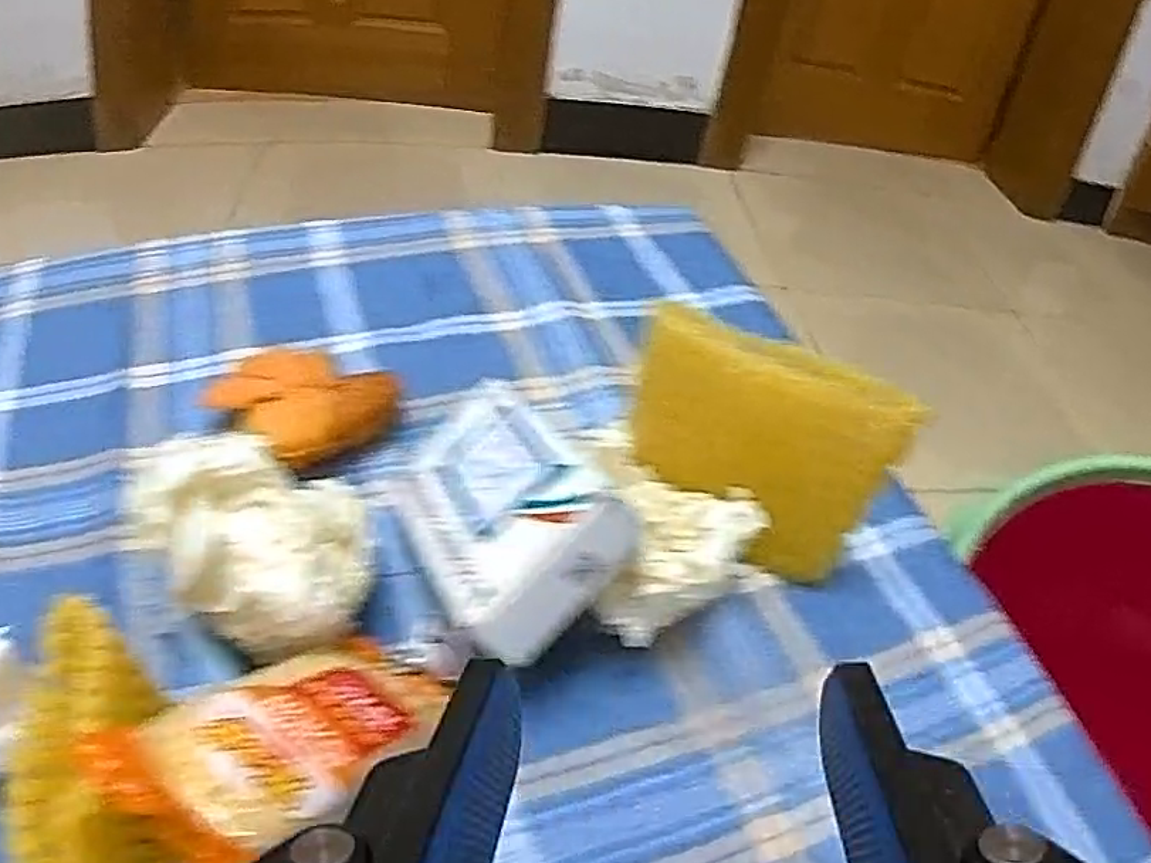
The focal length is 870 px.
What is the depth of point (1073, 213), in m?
2.091
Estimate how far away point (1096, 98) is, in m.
1.829
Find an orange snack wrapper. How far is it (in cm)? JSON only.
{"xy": [253, 760], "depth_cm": 15.3}
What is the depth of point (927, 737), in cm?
24.5
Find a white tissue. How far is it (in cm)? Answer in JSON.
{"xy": [268, 554], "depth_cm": 19.3}
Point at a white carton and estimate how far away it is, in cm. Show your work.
Position in the image: (521, 528)
Opposite edges: (437, 595), (577, 449)
Size in pixels = sqrt((577 - 437)**2 + (595 - 449)**2) = 202 px
Real size ~ 5.1 cm
Depth = focal length * real size / size in pixels = 870 * 5.1 / 202 = 22.0 cm
